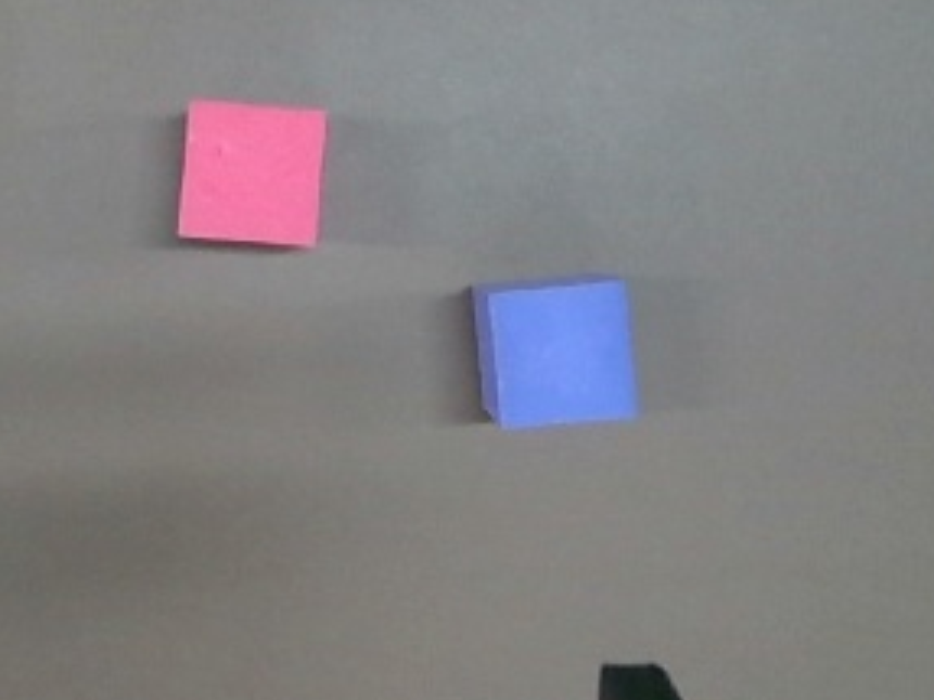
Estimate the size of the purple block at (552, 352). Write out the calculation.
Physical size ≈ 6.4 cm
Endpoints: (481, 358), (630, 346)
Apparent size = sqrt((630 - 481)^2 + (358 - 346)^2) = 149 px
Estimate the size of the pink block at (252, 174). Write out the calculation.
Physical size ≈ 5.9 cm
Endpoints: (247, 243), (257, 107)
Apparent size = sqrt((257 - 247)^2 + (243 - 107)^2) = 136 px
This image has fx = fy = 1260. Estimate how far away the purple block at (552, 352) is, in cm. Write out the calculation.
Distance from the camera = focal length * physical size / apparent size = 1260 * 6.4 / 149 = 54.1 cm
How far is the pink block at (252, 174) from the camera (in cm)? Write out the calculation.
Distance from the camera = focal length * physical size / apparent size = 1260 * 5.9 / 136 = 54.7 cm
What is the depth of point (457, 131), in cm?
60.0
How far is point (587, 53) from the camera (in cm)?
59.9
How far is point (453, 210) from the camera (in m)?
0.601
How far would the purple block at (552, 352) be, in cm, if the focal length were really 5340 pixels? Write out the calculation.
Distance from the camera = focal length * physical size / apparent size = 5340 * 6.4 / 149 = 229.4 cm
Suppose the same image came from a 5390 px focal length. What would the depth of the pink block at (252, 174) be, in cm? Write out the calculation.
Distance from the camera = focal length * physical size / apparent size = 5390 * 5.9 / 136 = 233.8 cm
